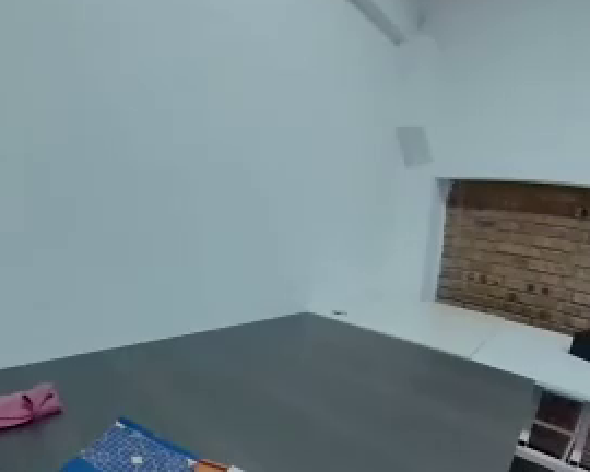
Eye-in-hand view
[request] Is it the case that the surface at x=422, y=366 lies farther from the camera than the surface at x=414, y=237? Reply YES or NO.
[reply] NO
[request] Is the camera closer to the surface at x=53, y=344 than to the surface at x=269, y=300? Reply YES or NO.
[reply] YES
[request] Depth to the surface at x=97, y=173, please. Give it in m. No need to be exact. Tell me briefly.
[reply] About 0.65 m.
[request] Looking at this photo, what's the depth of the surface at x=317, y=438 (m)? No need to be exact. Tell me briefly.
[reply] Approximately 0.41 m.
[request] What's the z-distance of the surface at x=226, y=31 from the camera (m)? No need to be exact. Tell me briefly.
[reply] Around 0.89 m.
